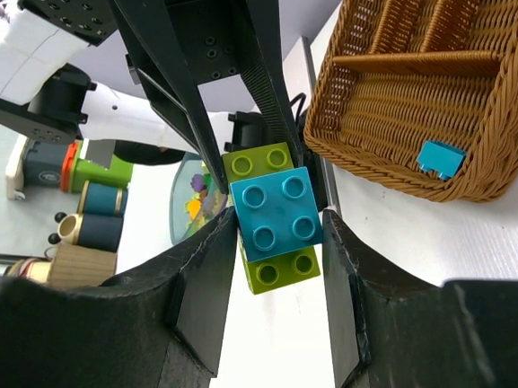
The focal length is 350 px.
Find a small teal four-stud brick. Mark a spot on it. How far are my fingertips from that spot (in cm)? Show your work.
Where the fingertips would meet: at (279, 214), depth ≈ 14.9 cm
Small teal four-stud brick: at (442, 158), depth ≈ 28.0 cm
Ahead = object depth - fingertip depth = 28.0 - 14.9 = 13.1 cm
Right of the fingertips ≈ 12.5 cm
Down from the fingertips ≈ -2.8 cm
Total distance = sqrt(ahead^2 + right^2 + down^2) = sqrt(13.1^2 + 12.5^2 + (-2.8)^2) = 18.3 cm
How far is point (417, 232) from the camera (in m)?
0.372
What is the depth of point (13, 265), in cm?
183.6
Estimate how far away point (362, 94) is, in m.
0.496
